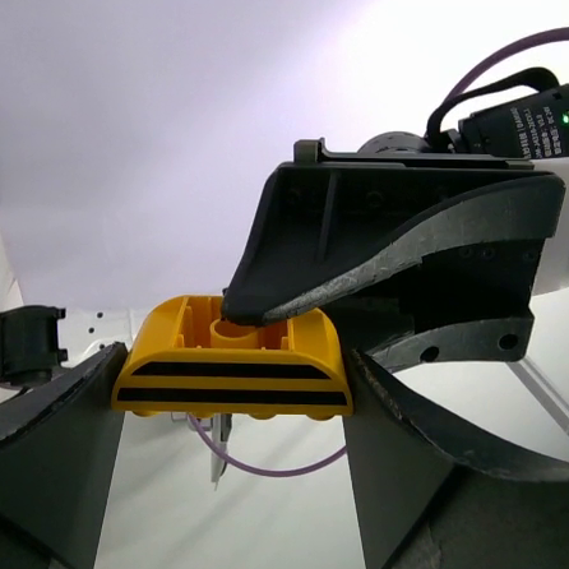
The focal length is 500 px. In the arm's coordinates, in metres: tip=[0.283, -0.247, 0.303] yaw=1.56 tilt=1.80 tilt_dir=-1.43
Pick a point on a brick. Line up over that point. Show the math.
Brick: pixel (230, 369)
Spot straight below the gripper: (233, 354)
Gap right in the picture ≈ 0.019 m
Gap up in the picture ≈ -0.017 m
Picture right, in the arm's axes = (cos(yaw), sin(yaw)) = (cos(1.56), sin(1.56)) = (0.011, 1.000)
Picture up, in the arm's axes = (-sin(yaw), cos(yaw)) = (-1.000, 0.011)
Move = gap right * picture right + gap up * picture up = 0.019 * (0.011, 1.000) + (-0.017) * (-1.000, 0.011) = (0.017, 0.019) m
New position = tip + move = (0.283, -0.247) + (0.017, 0.019) = (0.300, -0.228) m
Distance to move = sqrt(0.017^2 + 0.019^2) = 0.025 m
Lined up to begin with (within 0.02 m)? 0.025 >= 0.02, so no
